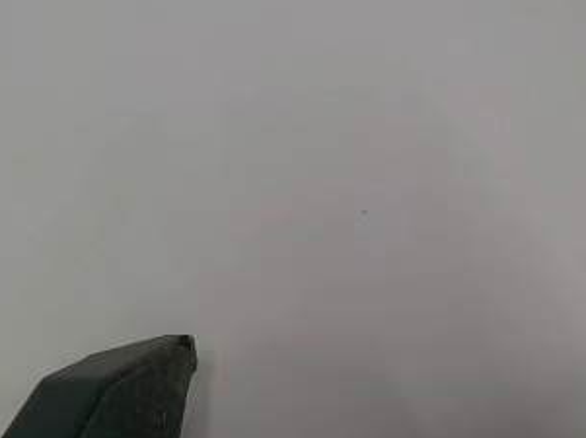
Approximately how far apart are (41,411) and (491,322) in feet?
0.218

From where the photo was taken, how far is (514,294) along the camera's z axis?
0.115m

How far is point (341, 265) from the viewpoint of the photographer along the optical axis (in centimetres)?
12.1

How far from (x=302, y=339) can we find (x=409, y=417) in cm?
2.0

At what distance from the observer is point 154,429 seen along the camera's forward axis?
0.084 meters

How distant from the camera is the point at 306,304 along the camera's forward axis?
0.381 ft

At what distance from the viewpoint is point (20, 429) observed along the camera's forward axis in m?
0.070

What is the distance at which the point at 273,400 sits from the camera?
105 millimetres

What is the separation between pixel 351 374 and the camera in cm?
10.7

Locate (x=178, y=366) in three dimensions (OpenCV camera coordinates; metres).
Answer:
(-0.013, 0.017, 0.089)

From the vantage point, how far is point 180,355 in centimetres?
9.0

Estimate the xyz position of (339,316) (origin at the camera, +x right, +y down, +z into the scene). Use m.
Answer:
(0.007, 0.015, 0.114)

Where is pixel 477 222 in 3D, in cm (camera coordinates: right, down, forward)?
(3.1, 0.1, 12.6)

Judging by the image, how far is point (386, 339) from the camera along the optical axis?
0.111 meters
